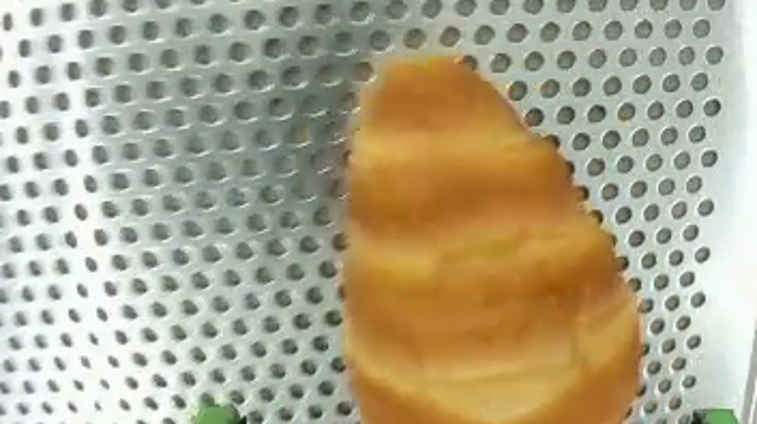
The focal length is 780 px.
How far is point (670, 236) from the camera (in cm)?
20.7
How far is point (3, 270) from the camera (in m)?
0.18
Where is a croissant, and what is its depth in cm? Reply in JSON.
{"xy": [494, 341], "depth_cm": 15.4}
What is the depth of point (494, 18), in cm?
17.9
